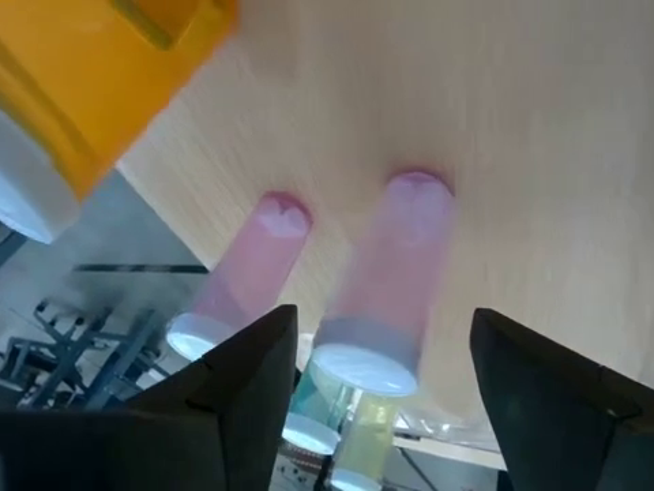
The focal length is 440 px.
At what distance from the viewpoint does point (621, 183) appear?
0.368ft

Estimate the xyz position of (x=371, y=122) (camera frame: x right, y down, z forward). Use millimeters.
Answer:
(13, -35, 125)

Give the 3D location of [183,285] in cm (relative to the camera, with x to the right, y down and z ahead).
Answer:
(-80.4, 22.6, 251.3)

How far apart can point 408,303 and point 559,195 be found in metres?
0.055

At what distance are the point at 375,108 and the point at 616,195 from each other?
70 millimetres

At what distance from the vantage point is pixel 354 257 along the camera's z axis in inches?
4.78

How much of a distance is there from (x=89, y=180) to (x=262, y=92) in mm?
61

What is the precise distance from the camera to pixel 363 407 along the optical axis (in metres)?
0.267

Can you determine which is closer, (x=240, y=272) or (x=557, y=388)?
(x=557, y=388)

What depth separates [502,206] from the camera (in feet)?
0.434

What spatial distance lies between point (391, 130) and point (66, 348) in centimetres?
416.0

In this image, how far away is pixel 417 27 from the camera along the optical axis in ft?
0.328

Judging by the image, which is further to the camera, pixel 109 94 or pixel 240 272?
pixel 240 272

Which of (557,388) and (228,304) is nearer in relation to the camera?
(557,388)

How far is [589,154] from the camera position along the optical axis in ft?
0.358

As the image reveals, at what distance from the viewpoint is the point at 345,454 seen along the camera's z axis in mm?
245

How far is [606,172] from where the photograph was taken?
11.1 cm
